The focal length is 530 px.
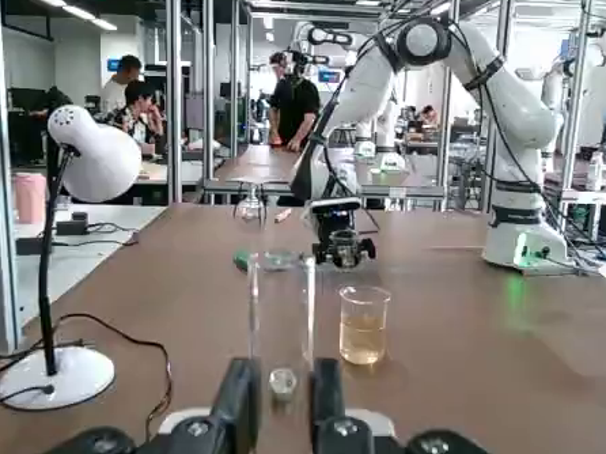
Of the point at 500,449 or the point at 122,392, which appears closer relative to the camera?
the point at 500,449

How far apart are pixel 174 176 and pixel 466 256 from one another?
1.170m

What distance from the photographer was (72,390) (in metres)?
0.671

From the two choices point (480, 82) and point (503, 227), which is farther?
point (503, 227)

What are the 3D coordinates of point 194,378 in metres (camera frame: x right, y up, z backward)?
(-0.148, -0.207, -0.729)

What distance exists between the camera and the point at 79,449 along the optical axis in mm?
103

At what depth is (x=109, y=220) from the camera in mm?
1684

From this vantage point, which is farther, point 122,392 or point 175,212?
point 175,212

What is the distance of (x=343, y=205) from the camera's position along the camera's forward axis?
3.699 ft

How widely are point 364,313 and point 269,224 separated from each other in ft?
3.027

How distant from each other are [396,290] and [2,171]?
745 millimetres

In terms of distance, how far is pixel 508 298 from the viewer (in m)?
1.075

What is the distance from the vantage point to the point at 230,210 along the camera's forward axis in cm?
188.8

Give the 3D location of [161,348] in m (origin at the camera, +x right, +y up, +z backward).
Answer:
(-0.217, -0.186, -0.814)

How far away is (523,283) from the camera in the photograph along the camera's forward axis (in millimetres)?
1166

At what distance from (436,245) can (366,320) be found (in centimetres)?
78.1

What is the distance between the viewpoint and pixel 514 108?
1160mm

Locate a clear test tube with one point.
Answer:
(283, 317)

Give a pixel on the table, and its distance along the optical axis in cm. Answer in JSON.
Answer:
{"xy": [190, 276], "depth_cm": 115.8}
